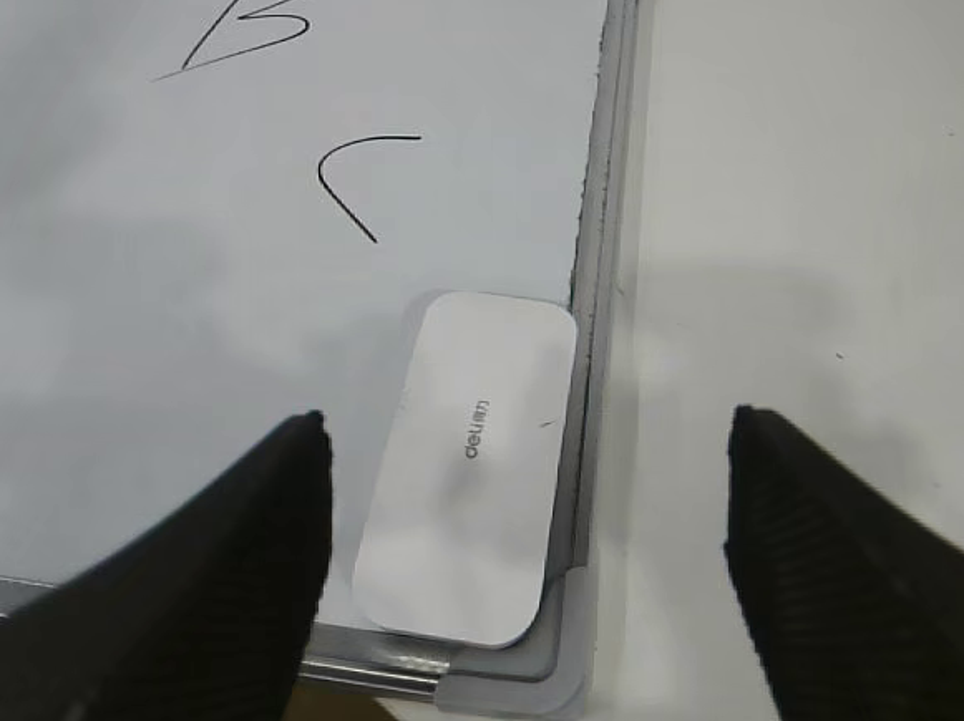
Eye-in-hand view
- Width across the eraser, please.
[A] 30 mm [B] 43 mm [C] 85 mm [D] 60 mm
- [D] 60 mm
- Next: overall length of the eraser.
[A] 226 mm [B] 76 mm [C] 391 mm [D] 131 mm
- [D] 131 mm
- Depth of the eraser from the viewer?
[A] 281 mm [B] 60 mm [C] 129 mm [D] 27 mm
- [A] 281 mm
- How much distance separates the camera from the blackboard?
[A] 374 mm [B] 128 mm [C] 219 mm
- [A] 374 mm
